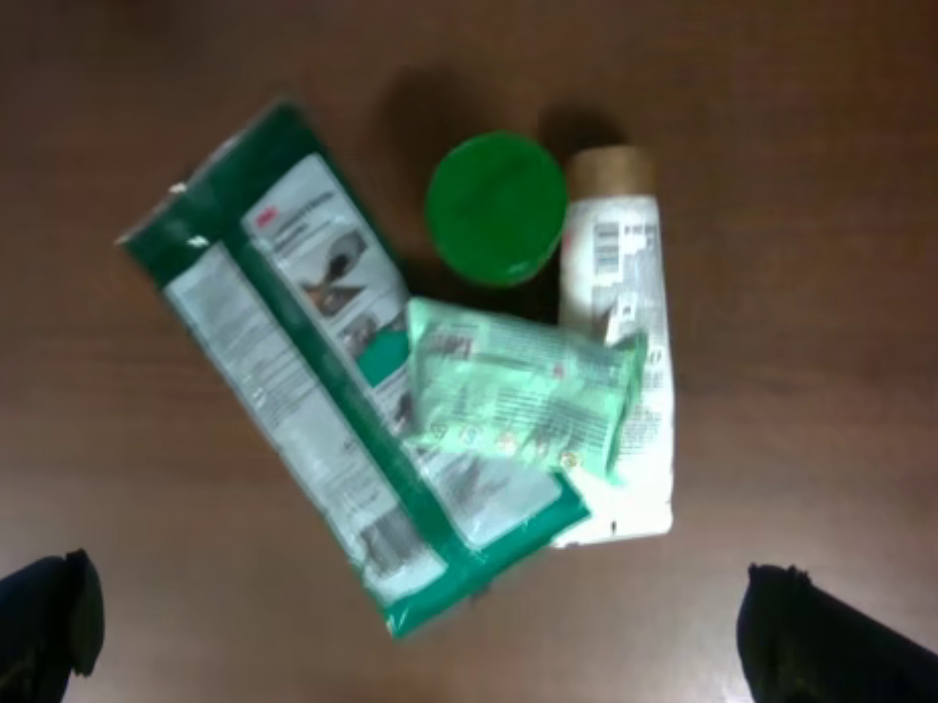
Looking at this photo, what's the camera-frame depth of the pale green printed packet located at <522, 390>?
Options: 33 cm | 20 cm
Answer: 33 cm
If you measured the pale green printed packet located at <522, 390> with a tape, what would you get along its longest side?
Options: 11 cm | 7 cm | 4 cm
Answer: 11 cm
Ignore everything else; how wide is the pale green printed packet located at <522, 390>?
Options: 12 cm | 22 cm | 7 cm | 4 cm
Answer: 7 cm
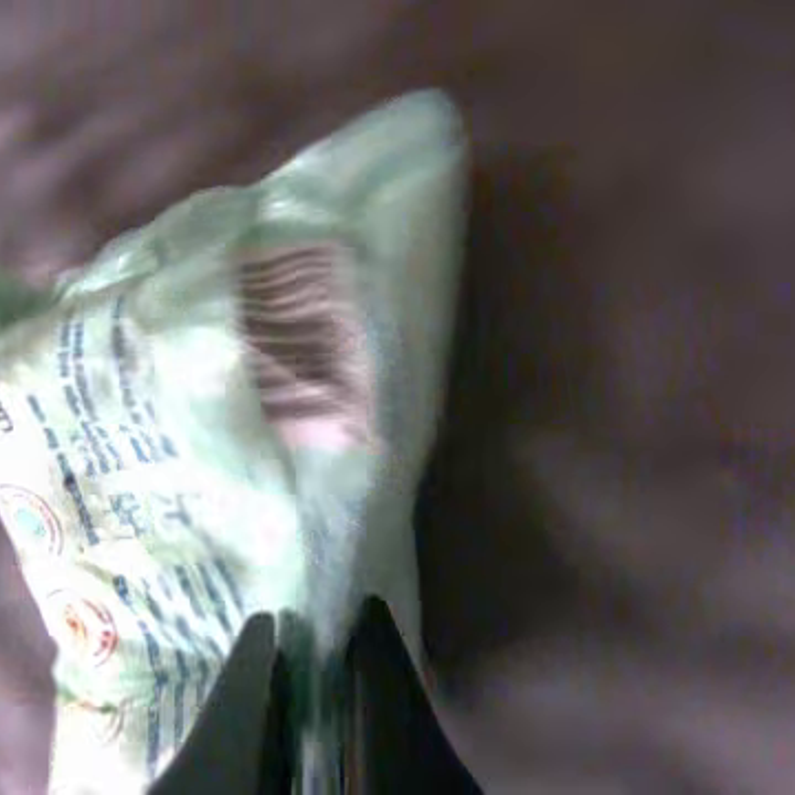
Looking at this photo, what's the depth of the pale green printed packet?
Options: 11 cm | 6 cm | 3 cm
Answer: 11 cm
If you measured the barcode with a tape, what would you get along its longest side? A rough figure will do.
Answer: 3 cm
